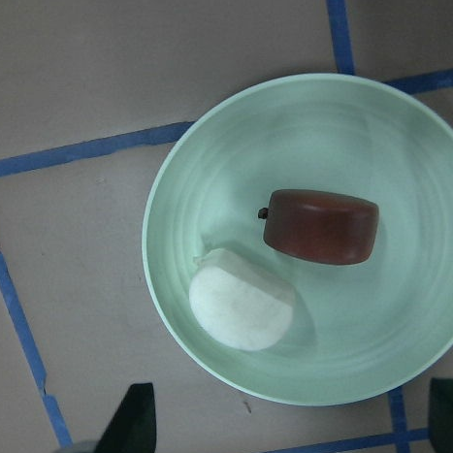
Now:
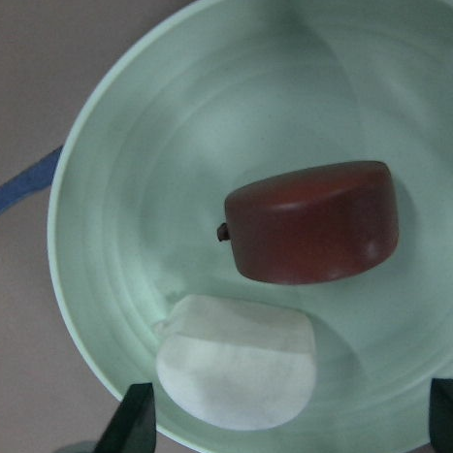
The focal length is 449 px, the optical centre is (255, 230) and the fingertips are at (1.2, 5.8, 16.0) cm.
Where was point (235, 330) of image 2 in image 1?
[249, 276]
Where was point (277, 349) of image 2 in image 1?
[273, 296]
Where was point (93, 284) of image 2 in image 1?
[163, 218]
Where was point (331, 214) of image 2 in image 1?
[336, 221]
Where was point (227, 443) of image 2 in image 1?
[211, 360]
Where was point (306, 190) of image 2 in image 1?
[325, 202]
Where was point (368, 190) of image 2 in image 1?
[363, 216]
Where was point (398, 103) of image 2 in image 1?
[398, 172]
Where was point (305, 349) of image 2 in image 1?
[290, 303]
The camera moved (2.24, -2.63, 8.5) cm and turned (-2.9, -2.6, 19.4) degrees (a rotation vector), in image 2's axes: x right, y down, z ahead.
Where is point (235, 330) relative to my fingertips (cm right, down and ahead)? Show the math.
Match in image 1: (249, 276)
Lens distortion: small
With the camera's turn undone = (249, 276) rotated by (2.9, 2.6, -19.4) degrees = (281, 250)
Shift in y = 250 - 330 = -80 px
Pixels from centre = 250 - 230 = 20 px
Depth = (focal length * move down - pixels from centre * move ahead) / shift = (449 * (-2.63) - 20 * 8.5) / (-80) = (-1180.87 - 170) / (-80) = -1350.87 / (-80) = 16.9 cm
Right of the camera = (x - centre x) * depth / focal length = (235 - 255) * 16.9 / 449 = -0.8 cm
Down from the camera = (y - centre y) * depth / focal length = (330 - 230) * 16.9 / 449 = 3.8 cm
From the fingertips = (right, down, depth) - fingertips = (-0.8, 3.8, 16.9) - (1.2, 5.8, 16.0) = (-2.0, -2.0, 0.9) cm
Between the fingers? no
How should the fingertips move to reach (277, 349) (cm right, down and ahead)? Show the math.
Match in image 1: (273, 296)
Lens distortion: small
With the camera's turn undone = (273, 296) rotated by (2.9, 2.6, -19.4) degrees = (310, 260)
Shift in y = 260 - 349 = -89 px
Pixels from centre = 260 - 230 = 30 px
Depth = (focal length * move down - pixels from centre * move ahead) / shift = (449 * (-2.63) - 30 * 8.5) / (-89) = (-1180.87 - 255) / (-89) = -1435.87 / (-89) = 16.1 cm
Right of the camera = (x - centre x) * depth / focal length = (277 - 255) * 16.1 / 449 = 0.8 cm
Down from the camera = (y - centre y) * depth / focal length = (349 - 230) * 16.1 / 449 = 4.3 cm
From the fingertips = (right, down, depth) - fingertips = (0.8, 4.3, 16.1) - (1.2, 5.8, 16.0) = (-0.4, -1.5, 0.1) cm
Between the fingers? maybe
